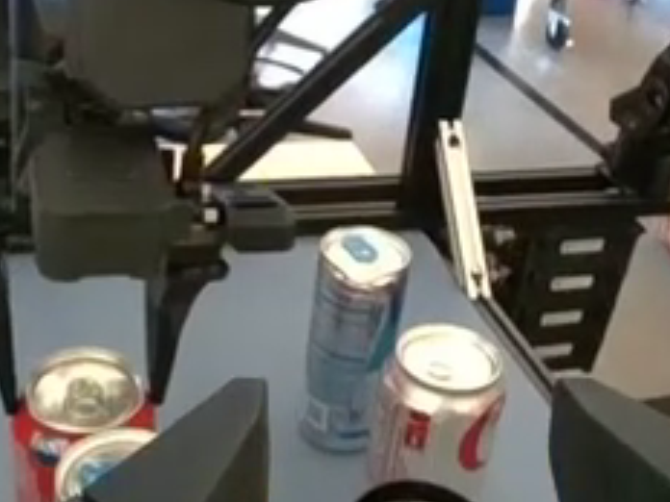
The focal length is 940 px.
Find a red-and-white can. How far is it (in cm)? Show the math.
Pixel: (446, 382)
Edges: (379, 397), (498, 420)
Size in pixels = √((498 - 379)² + (420 - 397)²) = 121 px
Real size ≈ 6.1 cm
Distance from the camera = focal length × real size / size in pixels = 940 × 6.1 / 121 = 47.4 cm
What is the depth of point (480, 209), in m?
0.862
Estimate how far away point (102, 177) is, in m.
0.340
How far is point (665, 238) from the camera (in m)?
2.702
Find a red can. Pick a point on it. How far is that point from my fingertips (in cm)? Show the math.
Where the fingertips would meet: pixel (410, 418), depth ≈ 11.0 cm
Red can: pixel (88, 393), depth ≈ 42.8 cm
Ahead = object depth - fingertip depth = 42.8 - 11.0 = 31.8 cm
Right of the fingertips ≈ -11.8 cm
Down from the fingertips ≈ 4.4 cm
Distance = √(ahead² + right² + down²) = √(31.8² + (-11.8)² + 4.4²) = 34.2 cm
